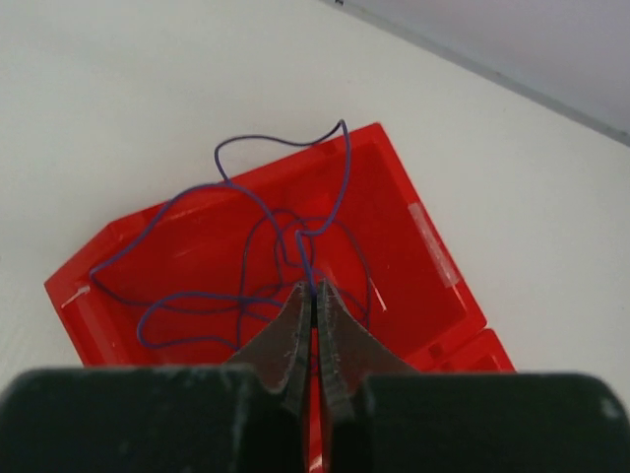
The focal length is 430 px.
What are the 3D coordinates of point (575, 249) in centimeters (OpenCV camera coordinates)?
(21.4, 1.1, 34.5)

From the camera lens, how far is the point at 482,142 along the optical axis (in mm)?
346

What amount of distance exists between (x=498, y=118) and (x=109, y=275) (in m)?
0.320

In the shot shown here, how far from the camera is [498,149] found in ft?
1.145

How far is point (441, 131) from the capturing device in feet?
1.102

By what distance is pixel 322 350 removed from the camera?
88 mm

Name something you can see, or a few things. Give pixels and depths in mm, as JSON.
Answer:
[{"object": "red bin", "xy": [412, 286], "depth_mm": 240}]

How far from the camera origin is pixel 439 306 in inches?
8.86

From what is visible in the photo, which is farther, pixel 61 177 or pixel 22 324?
pixel 61 177

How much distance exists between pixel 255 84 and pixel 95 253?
0.565 ft

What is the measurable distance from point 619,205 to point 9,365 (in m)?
0.467

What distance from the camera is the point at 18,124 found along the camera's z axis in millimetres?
246

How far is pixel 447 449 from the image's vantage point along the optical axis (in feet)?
0.096

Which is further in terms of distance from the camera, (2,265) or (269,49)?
(269,49)

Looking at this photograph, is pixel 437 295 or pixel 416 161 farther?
pixel 416 161

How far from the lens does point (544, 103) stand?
38.2cm

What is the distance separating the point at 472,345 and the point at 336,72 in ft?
0.721

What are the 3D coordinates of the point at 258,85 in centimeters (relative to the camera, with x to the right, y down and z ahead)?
(-4.0, -10.6, 29.9)
